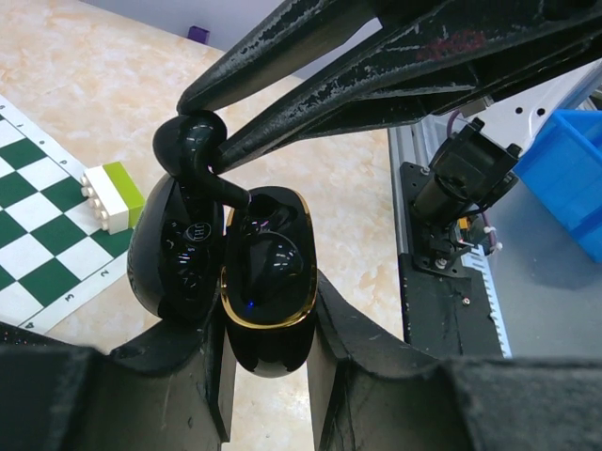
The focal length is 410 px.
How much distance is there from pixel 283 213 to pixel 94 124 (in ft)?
1.503

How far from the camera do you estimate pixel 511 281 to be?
558mm

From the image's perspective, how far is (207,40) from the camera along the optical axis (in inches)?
28.87

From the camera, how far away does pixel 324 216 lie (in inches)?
20.35

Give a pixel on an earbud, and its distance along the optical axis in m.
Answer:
(187, 147), 0.092 m

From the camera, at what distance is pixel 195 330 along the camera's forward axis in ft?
0.285

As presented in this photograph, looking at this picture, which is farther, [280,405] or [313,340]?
[280,405]

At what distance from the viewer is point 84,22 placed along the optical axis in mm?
600

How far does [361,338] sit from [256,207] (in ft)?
0.157

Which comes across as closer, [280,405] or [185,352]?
[185,352]

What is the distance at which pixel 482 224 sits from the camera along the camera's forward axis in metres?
0.604

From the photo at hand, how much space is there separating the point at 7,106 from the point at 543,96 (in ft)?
1.920

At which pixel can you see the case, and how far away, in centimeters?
[270,255], 9.2 centimeters

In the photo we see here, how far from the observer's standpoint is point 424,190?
54.2cm

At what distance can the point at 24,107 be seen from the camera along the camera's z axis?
17.94 inches

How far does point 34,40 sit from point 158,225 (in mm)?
619

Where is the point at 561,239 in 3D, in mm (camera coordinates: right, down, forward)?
(402, 21, 659)

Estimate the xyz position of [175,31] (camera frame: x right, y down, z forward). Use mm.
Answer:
(-231, -355, 724)

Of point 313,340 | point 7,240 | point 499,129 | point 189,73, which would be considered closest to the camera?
point 313,340
